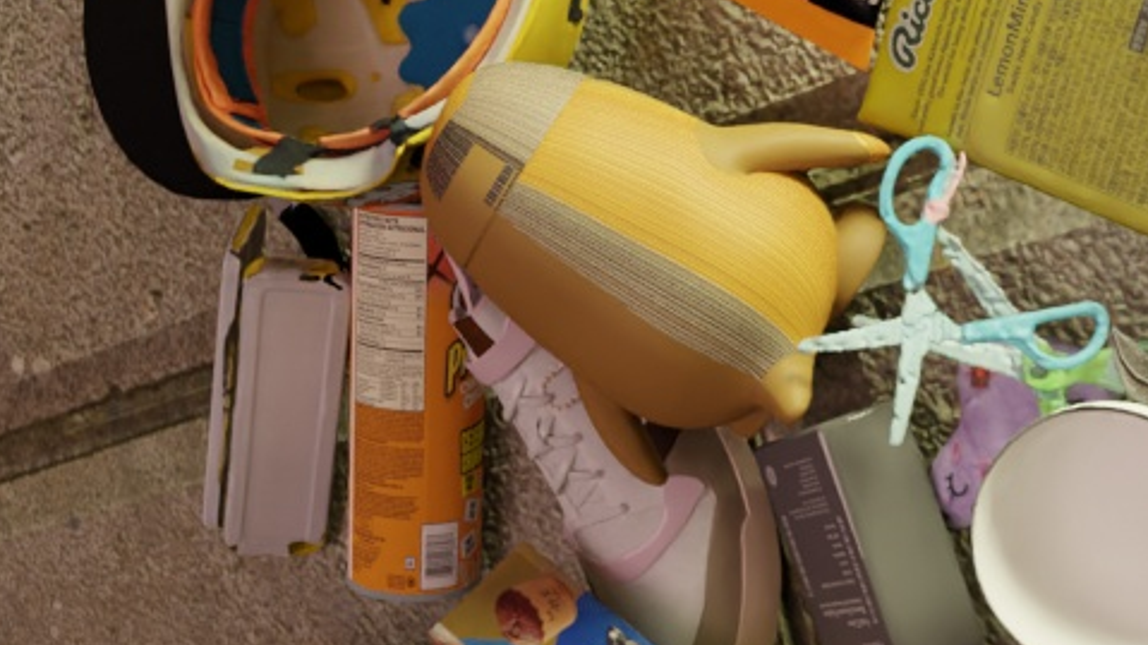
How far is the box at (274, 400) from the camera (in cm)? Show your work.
Edge pixels: (292, 203), (261, 555)
Actual size across the line of sight ≈ 20.2 cm
Apparent size = √((292 − 261)² + (555 − 203)²) = 353 px
Focal length ≈ 2200 px
Distance from the camera = focal length × actual size ÷ apparent size = 2200 × 20.2 ÷ 353 = 125.9 cm
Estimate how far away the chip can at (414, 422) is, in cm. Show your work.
Edge pixels: (416, 201), (411, 598)
Actual size across the line of sight ≈ 21.5 cm
Apparent size = √((416 − 411)² + (598 − 201)²) = 397 px
Distance from the camera = focal length × actual size ÷ apparent size = 2200 × 21.5 ÷ 397 = 119.1 cm
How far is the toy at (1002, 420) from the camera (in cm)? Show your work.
Edge pixels: (937, 499), (1109, 351)
Actual size across the line of sight ≈ 10.2 cm
Apparent size = √((1109 − 937)² + (499 − 351)²) = 227 px
Distance from the camera = focal length × actual size ÷ apparent size = 2200 × 10.2 ÷ 227 = 98.9 cm
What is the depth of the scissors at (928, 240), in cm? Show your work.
Edge pixels: (898, 145), (1102, 359)
Actual size across the line of sight ≈ 12.7 cm
Apparent size = √((1102 − 898)² + (359 − 145)²) = 296 px
Distance from the camera = focal length × actual size ÷ apparent size = 2200 × 12.7 ÷ 296 = 94.4 cm
